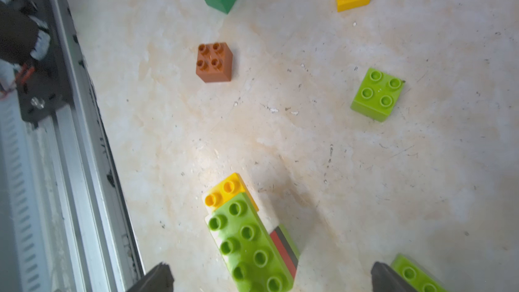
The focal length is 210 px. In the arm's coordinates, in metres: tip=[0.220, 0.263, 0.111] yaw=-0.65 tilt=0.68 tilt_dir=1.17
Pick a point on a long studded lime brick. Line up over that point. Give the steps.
Long studded lime brick: pixel (256, 266)
Where the gripper would land: (294, 231)
Error right in the image ≈ -0.018 m
Error up in the image ≈ -0.010 m
Image right, in the arm's axes = (cos(yaw), sin(yaw)) = (cos(-0.65), sin(-0.65)) = (0.796, -0.605)
Image up, in the arm's axes = (-sin(yaw), cos(yaw)) = (0.605, 0.796)
Move = error right × image right + error up × image up = -0.018 × (0.796, -0.605) + (-0.010) × (0.605, 0.796) = (-0.020, 0.003) m
New position = tip + move = (0.220, 0.263) + (-0.020, 0.003) = (0.200, 0.266) m
Length of the move = √((-0.020)² + 0.003²) = 0.02022 m
Lined up before moving (within 0.02 m)? 0.02022 ≥ 0.02, so no
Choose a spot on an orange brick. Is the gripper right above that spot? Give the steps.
Orange brick: pixel (215, 56)
Where the gripper would land: (294, 231)
Error right in the image ≈ -0.080 m
Error up in the image ≈ 0.163 m
Image right, in the arm's axes = (cos(yaw), sin(yaw)) = (cos(-0.65), sin(-0.65)) = (0.796, -0.605)
Image up, in the arm's axes = (-sin(yaw), cos(yaw)) = (0.605, 0.796)
Move = error right × image right + error up × image up = -0.080 × (0.796, -0.605) + 0.163 × (0.605, 0.796) = (0.035, 0.178) m
New position = tip + move = (0.220, 0.263) + (0.035, 0.178) = (0.255, 0.441) m
Length of the move = √(0.035² + 0.178²) = 0.181 m
Lined up (within 0.02 m)? 0.181 ≥ 0.02, so no
